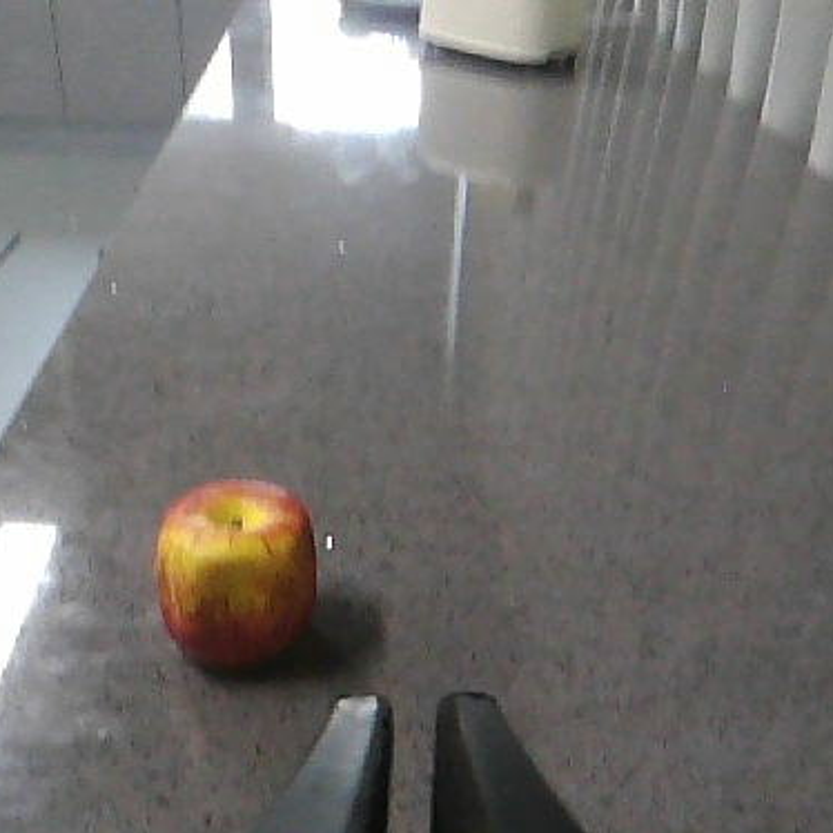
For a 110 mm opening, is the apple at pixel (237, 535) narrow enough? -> yep
